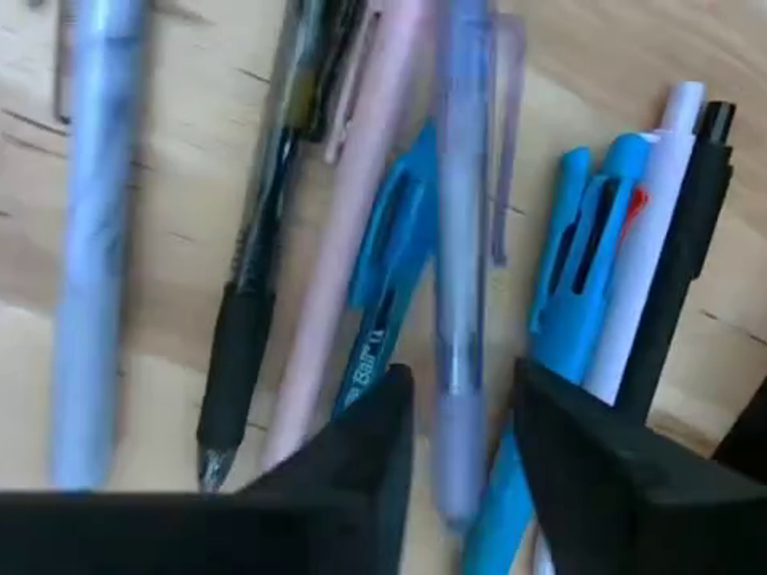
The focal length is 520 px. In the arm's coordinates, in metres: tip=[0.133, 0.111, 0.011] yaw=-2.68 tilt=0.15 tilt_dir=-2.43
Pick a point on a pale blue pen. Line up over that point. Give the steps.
Pale blue pen: at (459, 240)
Spot straight below the gripper: (457, 364)
Error right in the image ≈ -0.001 m
Error up in the image ≈ 0.028 m
Image right, in the arm's axes = (cos(yaw), sin(yaw)) = (cos(-2.68), sin(-2.68)) = (-0.895, -0.445)
Image up, in the arm's axes = (-sin(yaw), cos(yaw)) = (0.445, -0.895)
Move = error right · image right + error up · image up = -0.001 · (-0.895, -0.445) + 0.028 · (0.445, -0.895) = (0.013, -0.025) m
Goal = tip + move = (0.133, 0.111) + (0.013, -0.025) = (0.146, 0.086) m
Length of the move = √(0.013² + (-0.025)²) = 0.028 m
Lined up before the move (within 0.02 m)? 0.028 ≥ 0.02, so no
